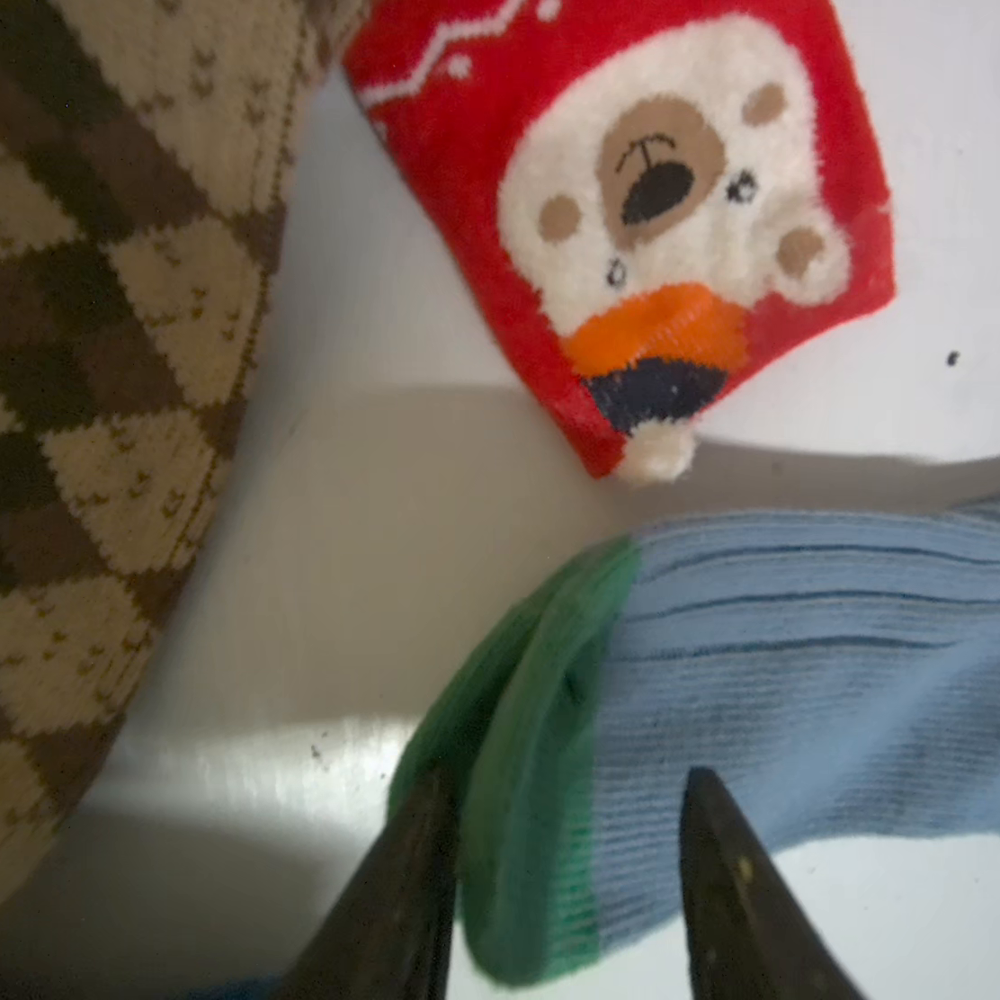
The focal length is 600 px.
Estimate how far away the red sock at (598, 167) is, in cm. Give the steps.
True size ~ 7.7 cm
Edges: (453, 252), (839, 29)
Size in pixels = sqrt((839 - 453)**2 + (252 - 29)**2) = 446 px
Distance from the camera = focal length * true size / size in pixels = 600 * 7.7 / 446 = 10.4 cm
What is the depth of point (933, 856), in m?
0.161
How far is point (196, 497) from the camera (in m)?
0.095
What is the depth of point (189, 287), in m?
0.086
